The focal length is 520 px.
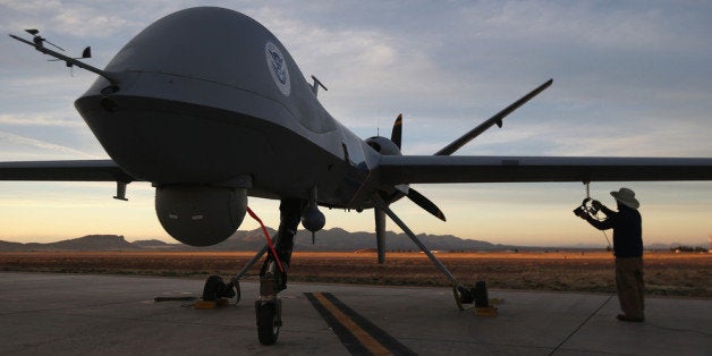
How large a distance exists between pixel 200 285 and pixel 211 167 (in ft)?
38.8

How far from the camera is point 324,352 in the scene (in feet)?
18.7

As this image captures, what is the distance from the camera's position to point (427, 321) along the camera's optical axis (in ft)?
27.0

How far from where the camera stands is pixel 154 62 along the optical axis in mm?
4641

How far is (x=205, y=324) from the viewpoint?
7.73m

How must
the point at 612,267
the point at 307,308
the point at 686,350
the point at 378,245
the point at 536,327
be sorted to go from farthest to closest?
the point at 612,267 → the point at 378,245 → the point at 307,308 → the point at 536,327 → the point at 686,350

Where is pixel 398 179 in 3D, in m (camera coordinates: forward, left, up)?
(10.55, -0.86, -0.03)

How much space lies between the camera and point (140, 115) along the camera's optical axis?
4371 mm

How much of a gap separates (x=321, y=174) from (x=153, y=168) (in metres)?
2.85

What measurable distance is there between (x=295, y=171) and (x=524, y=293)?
896cm

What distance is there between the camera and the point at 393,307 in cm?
1002

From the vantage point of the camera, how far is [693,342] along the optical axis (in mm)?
6445

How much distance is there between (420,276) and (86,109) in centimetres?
1989

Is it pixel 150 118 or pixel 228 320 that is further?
pixel 228 320

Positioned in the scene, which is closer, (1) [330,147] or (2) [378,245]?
(1) [330,147]

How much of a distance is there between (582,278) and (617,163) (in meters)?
13.5

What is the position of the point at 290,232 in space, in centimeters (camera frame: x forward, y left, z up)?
(850, 106, -90)

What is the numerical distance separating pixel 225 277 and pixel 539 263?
23691 mm

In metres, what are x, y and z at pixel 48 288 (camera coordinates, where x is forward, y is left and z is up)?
(14.42, 8.51, -3.06)

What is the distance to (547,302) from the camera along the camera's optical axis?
11047 millimetres

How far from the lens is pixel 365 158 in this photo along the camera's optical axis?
9.27 m

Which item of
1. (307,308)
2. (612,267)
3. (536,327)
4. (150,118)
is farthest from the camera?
(612,267)

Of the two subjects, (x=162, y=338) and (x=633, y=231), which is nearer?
(x=162, y=338)
